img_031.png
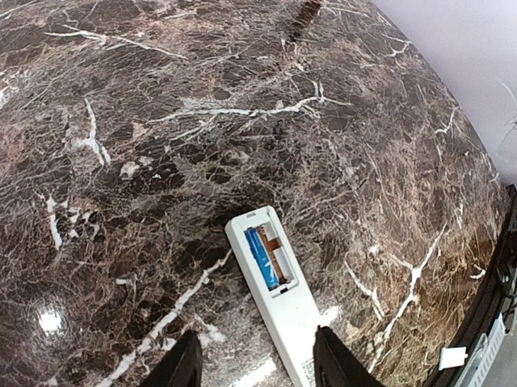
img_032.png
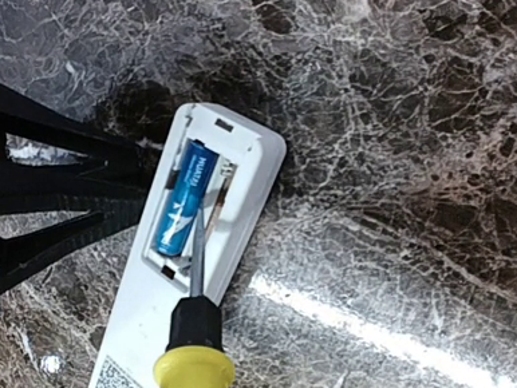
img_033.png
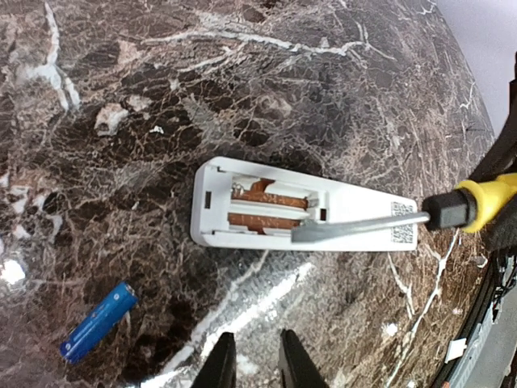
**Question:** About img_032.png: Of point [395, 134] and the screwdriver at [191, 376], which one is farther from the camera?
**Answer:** Point [395, 134]

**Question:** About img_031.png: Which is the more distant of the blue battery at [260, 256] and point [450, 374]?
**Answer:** Point [450, 374]

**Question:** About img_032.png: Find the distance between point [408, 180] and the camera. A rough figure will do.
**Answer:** 137 mm

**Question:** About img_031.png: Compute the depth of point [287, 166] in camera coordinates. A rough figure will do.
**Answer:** 242 mm

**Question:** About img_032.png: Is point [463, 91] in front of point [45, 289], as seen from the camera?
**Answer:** Yes

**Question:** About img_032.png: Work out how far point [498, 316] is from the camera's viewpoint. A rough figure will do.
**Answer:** 128 mm

